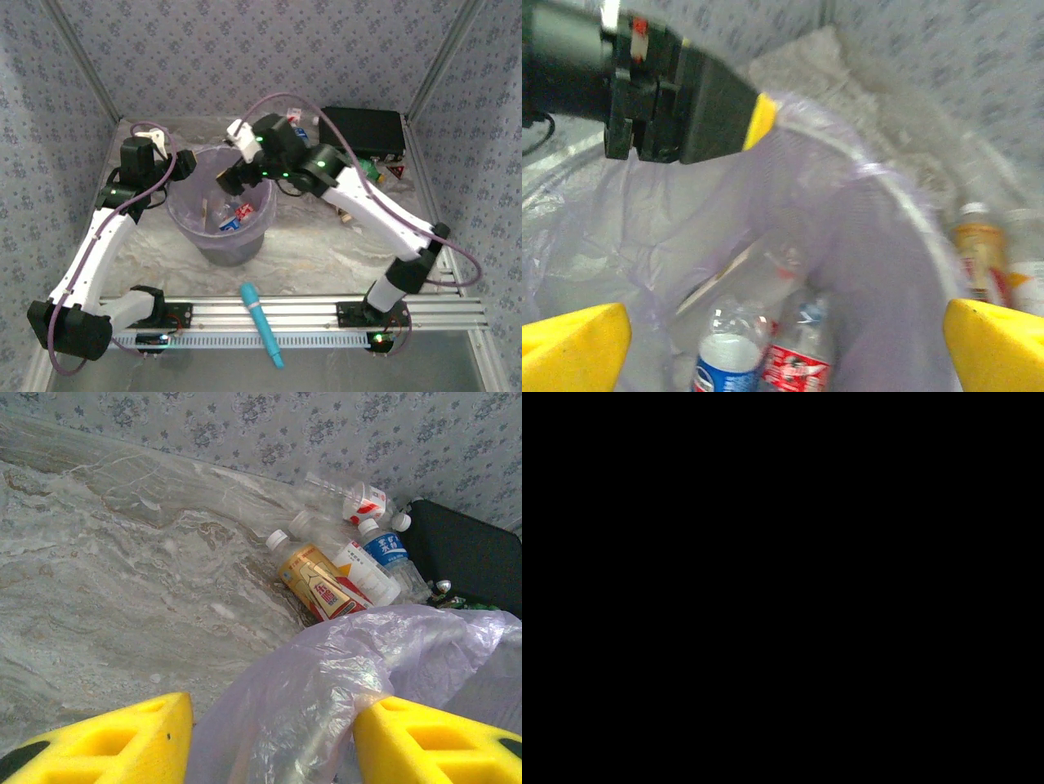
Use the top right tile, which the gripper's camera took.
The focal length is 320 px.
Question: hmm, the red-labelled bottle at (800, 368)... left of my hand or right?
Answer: Right for the red-labelled bottle at (800, 368).

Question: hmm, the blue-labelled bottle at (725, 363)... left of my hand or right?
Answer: Left for the blue-labelled bottle at (725, 363).

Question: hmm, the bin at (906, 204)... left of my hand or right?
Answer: Right for the bin at (906, 204).

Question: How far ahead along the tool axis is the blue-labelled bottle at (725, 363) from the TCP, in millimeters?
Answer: 111 mm or so.

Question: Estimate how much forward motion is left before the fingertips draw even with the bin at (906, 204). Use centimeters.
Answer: Roughly 9.4 cm ahead of the tips.

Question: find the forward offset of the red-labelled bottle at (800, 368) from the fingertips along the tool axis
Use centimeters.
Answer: 12.5 cm more.

